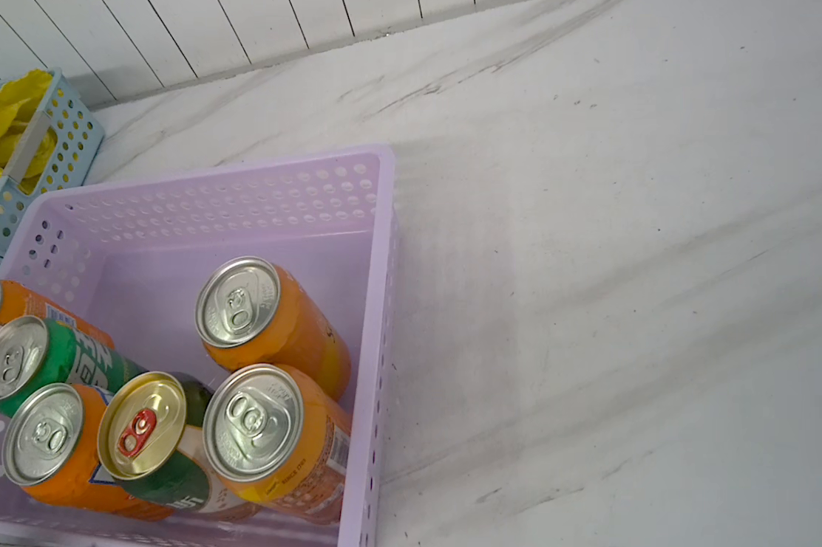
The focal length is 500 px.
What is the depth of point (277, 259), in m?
0.436
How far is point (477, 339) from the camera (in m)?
0.346
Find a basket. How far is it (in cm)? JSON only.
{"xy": [118, 249], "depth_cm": 49.9}
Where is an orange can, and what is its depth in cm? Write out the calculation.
Location: (276, 425)
Endpoints: (206, 412), (347, 459)
Span in pixels = √((347 - 206)² + (459 - 412)²) = 149 px
Physical span ≈ 7.6 cm
Distance = focal length · physical span / span in pixels = 500 · 7.6 / 149 = 25.5 cm
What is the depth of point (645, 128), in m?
0.379
